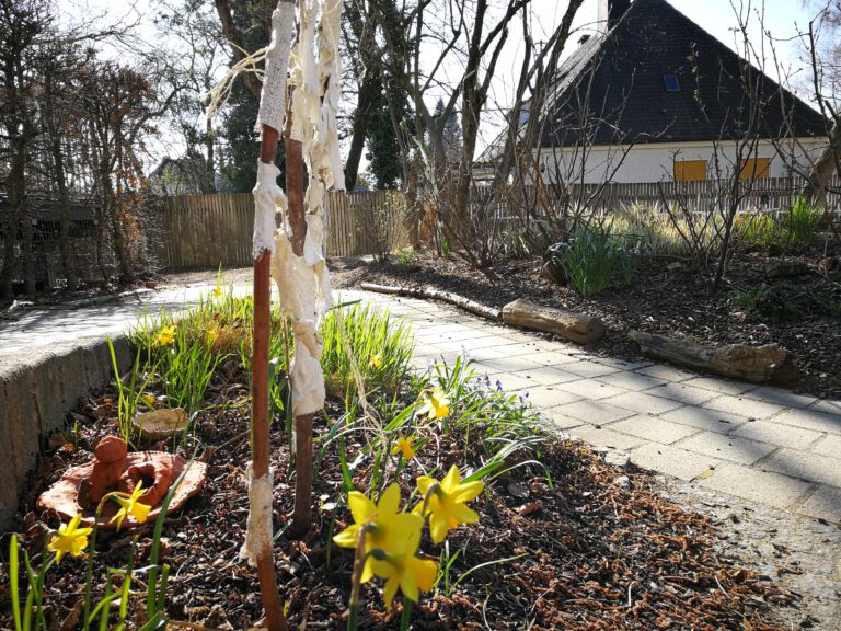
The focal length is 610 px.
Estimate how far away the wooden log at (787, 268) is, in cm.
527.0
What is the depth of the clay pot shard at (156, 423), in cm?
191.7
